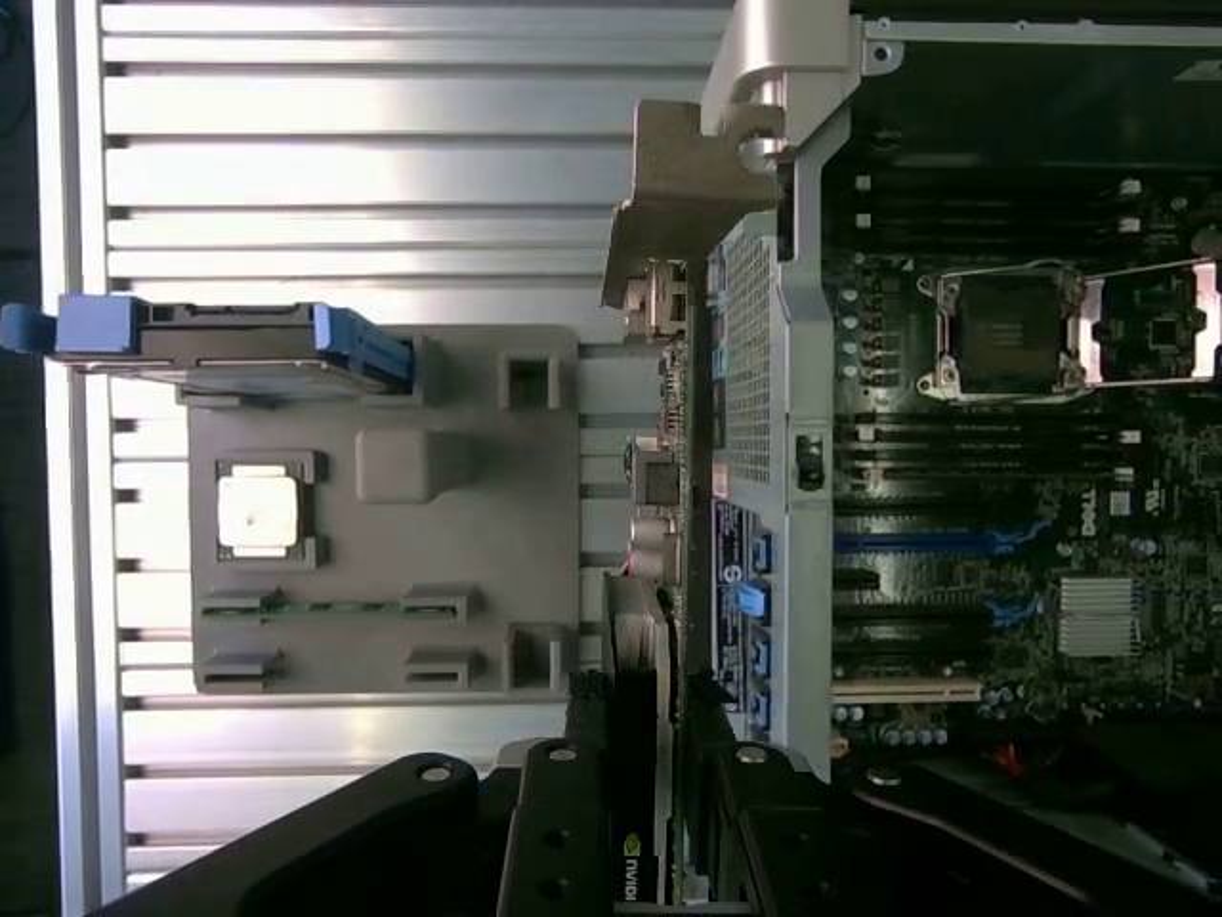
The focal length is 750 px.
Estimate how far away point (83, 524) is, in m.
0.428
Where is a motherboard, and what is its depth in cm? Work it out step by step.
Location: (1028, 574)
Edges: (1022, 174), (1022, 732)
Apparent size = 732 - 174 = 558 px
Actual size ≈ 31.1 cm
Distance = focal length · actual size / apparent size = 750 · 31.1 / 558 = 41.8 cm
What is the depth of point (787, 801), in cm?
9.5
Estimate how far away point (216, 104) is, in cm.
42.3
